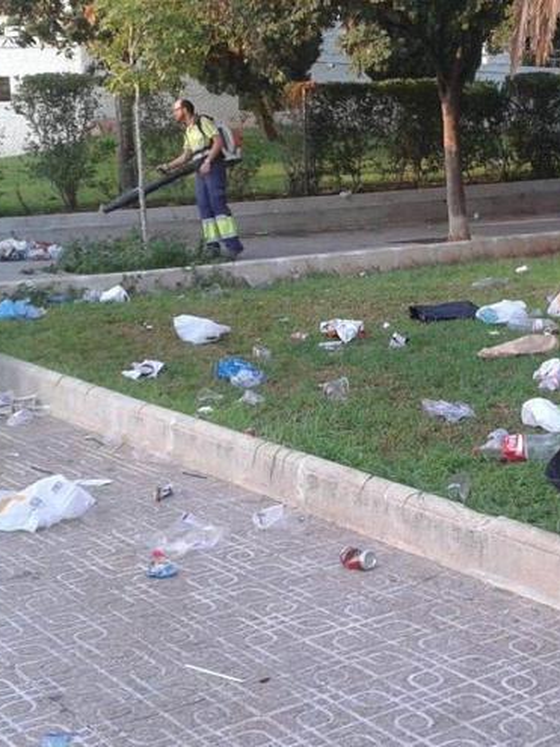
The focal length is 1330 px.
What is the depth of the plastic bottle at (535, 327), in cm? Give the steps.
Edge pixels: (507, 325), (558, 325)
Actual size ≈ 35.8 cm
Apparent size = 558 - 507 = 51 px
Depth = focal length * actual size / apparent size = 1330 * 35.8 / 51 = 933.6 cm
